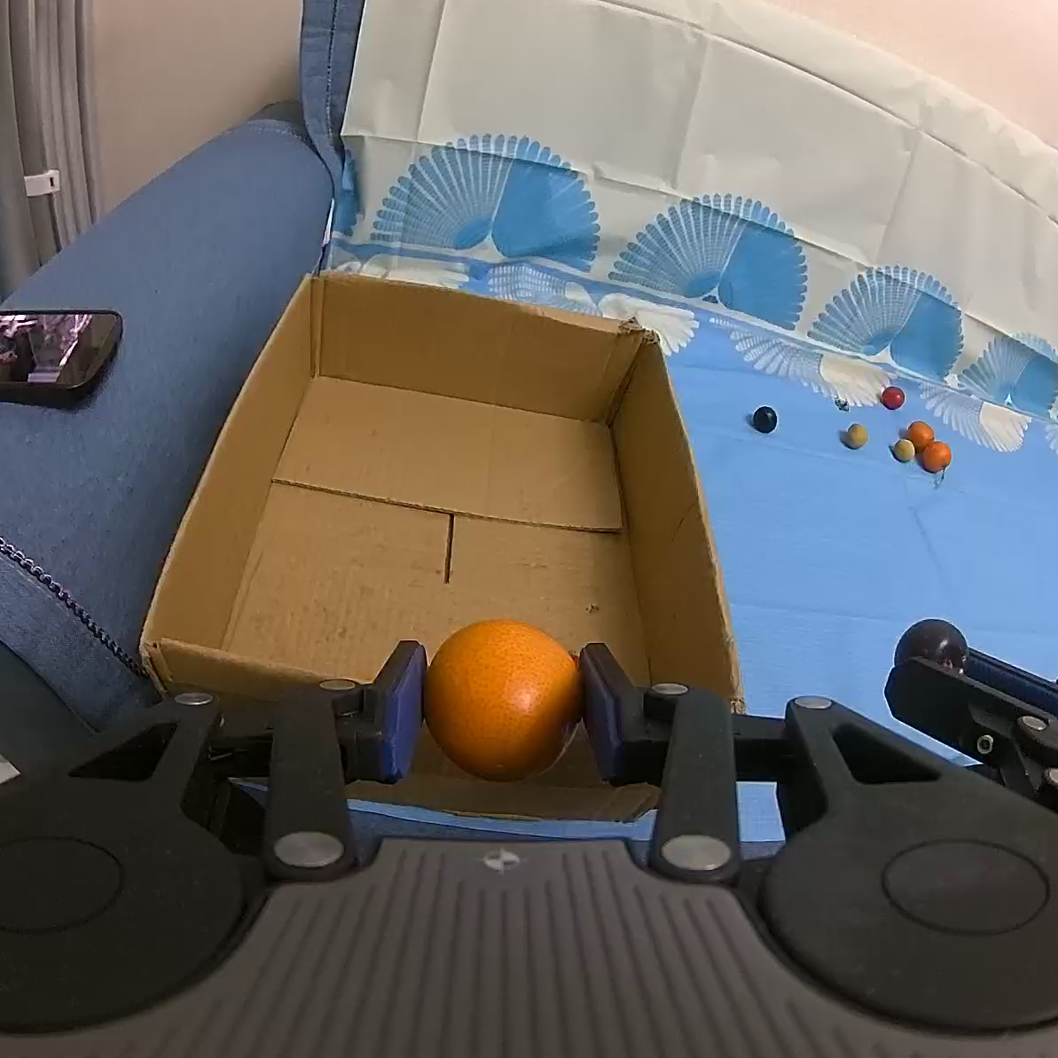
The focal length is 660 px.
The large orange seen at (503, 695) wider than 0.61 in? Answer in JSON.
Answer: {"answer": true}
Looking at the black phone seen at (39, 359), would the large orange seen at (503, 695) have to come closer to the camera or go farther from it to end up there? Answer in JSON.
Answer: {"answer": "farther"}
depth check: moving the large orange seen at (503, 695) to the cardboard box seen at (424, 463), does it go closer to the camera or farther from it? Answer in JSON.
Answer: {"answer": "farther"}
In the photo, is the cardboard box seen at (424, 463) further right or further left than the black phone seen at (39, 359)? Answer in JSON.
Answer: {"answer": "right"}
Imagine someone sliding the black phone seen at (39, 359) over to the large orange seen at (503, 695). Right or left, in the image? Answer in JSON.
Answer: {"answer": "right"}
